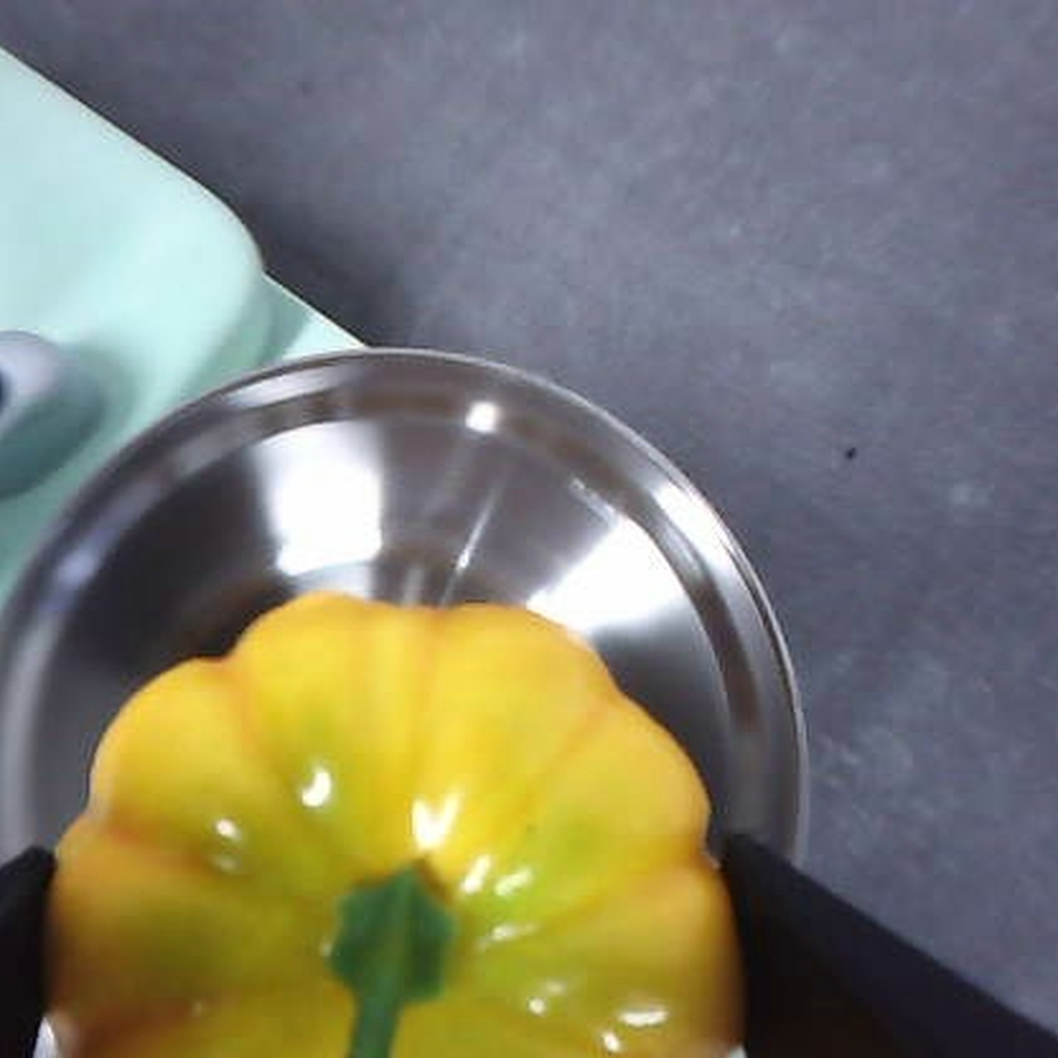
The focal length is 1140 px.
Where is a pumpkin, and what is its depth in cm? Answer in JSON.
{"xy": [400, 982], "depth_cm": 10.7}
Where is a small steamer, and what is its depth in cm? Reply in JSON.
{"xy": [390, 520], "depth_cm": 23.4}
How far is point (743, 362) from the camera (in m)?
0.39
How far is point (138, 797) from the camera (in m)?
0.12
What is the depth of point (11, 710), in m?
0.21
